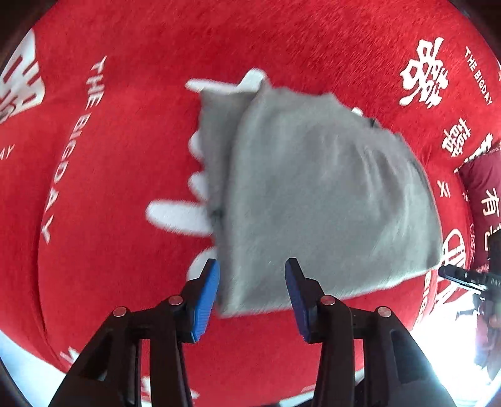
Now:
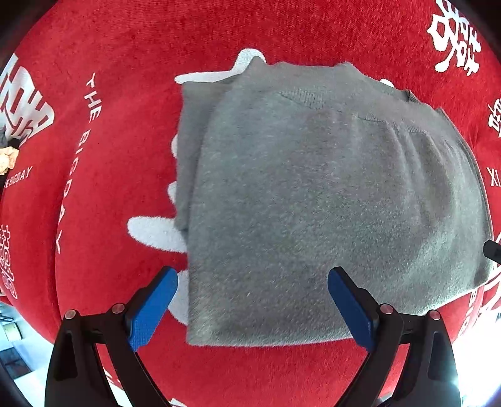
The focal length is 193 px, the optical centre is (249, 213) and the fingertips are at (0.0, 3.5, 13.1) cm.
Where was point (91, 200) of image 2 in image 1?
[95, 184]
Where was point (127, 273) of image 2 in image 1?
[144, 258]
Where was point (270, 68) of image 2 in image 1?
[277, 91]
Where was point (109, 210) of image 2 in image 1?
[122, 195]
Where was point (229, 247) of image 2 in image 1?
[256, 227]
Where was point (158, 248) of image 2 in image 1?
[181, 231]
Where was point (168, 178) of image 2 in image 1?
[189, 169]
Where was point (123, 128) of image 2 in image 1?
[134, 118]
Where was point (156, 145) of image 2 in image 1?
[172, 138]
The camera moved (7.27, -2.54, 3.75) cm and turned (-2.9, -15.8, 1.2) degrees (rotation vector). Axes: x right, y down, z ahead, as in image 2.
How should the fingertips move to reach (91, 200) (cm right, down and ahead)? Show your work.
Match in image 1: (95, 184)
Lens distortion: too large to triangulate
Estimated depth: about 18.9 cm
Right of the camera: about -20.7 cm
Down from the camera: about -1.8 cm
Offset = (right, down, depth) - fingertips = (-20.7, -1.8, 18.9) - (0.0, 3.5, 13.1) = (-20.7, -5.3, 5.8) cm
If I closed now, would that point be between the fingertips? no
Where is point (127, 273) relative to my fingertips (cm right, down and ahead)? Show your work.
Match in image 1: (144, 258)
Lens distortion: too large to triangulate
Estimated depth: about 16.6 cm
Right of the camera: about -12.9 cm
Down from the camera: about 6.3 cm
Offset = (right, down, depth) - fingertips = (-12.9, 6.3, 16.6) - (0.0, 3.5, 13.1) = (-12.9, 2.8, 3.5) cm
If I closed now, would that point be between the fingertips? no
